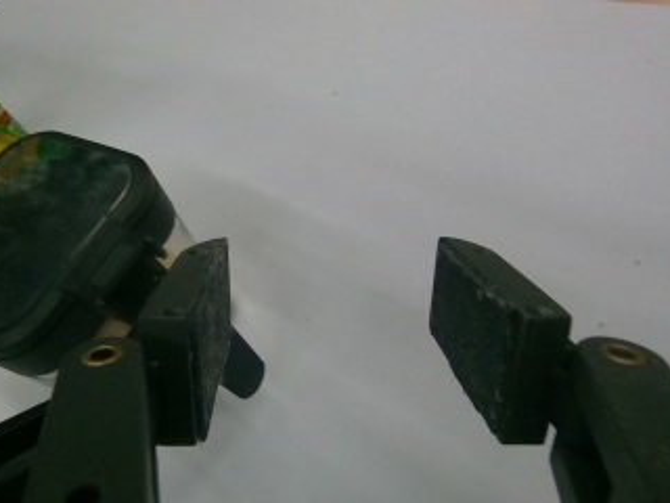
Depth check: is the jar near (26, 256) in front of the point at (511, 145) from the camera's point of view? Yes or no?

yes

I'd like to know the distance between the jar near (26, 256) and the point at (501, 357). Report lengths in cm.

12.4 cm

Assess if the point at (501, 357) is at a larger distance from the camera than the point at (304, 66). Yes or no?

no

How far away from the viewer does the point at (415, 483) sit? Report lengths in cm.

15.5 cm

Which sits closer to the camera, the point at (470, 380) or the point at (449, 172), in this frame?

the point at (470, 380)

Is the point at (564, 403) in excess of 10 cm from the lens? Yes or no?

no

Let me check the distance from the point at (511, 145) to the point at (564, 403). Report lengths in cm.

18.5 cm

